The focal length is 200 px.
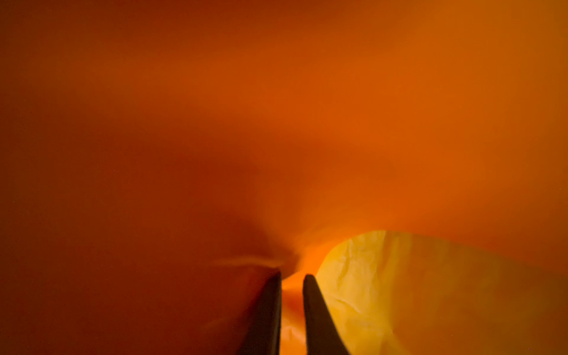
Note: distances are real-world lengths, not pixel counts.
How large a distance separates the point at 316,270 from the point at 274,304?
0.203ft

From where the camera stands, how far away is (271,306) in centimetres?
7.4

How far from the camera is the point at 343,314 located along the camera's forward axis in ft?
0.47

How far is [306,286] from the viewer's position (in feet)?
0.28

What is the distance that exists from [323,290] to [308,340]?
83 mm

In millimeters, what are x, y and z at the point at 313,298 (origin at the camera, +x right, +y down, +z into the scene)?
(10, 45, 78)

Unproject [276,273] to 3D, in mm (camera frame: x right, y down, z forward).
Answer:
(-5, 44, 96)

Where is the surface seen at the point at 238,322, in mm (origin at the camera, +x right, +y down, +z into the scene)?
(-20, 56, 80)

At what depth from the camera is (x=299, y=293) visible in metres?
0.11

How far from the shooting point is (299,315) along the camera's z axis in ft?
0.37

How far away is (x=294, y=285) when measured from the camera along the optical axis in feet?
0.37

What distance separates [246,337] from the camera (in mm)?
62

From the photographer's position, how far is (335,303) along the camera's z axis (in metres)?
0.14

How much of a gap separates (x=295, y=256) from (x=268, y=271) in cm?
2.0

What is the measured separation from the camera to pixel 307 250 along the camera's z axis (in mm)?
113
